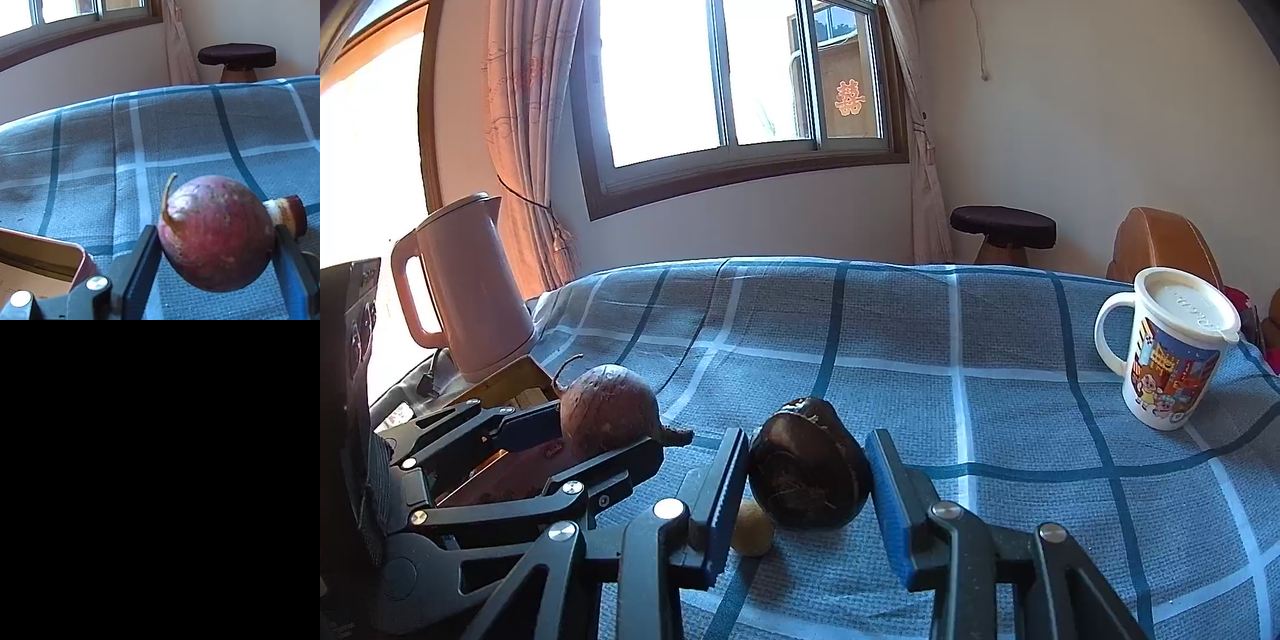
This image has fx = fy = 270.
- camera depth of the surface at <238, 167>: 27.3 cm.
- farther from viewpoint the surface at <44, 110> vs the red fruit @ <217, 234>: The surface at <44, 110>.
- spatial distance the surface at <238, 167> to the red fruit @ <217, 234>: 19.3 cm.
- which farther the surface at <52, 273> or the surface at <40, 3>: The surface at <40, 3>.
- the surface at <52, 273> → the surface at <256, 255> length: 16.7 cm.
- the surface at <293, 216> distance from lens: 16.8 cm.
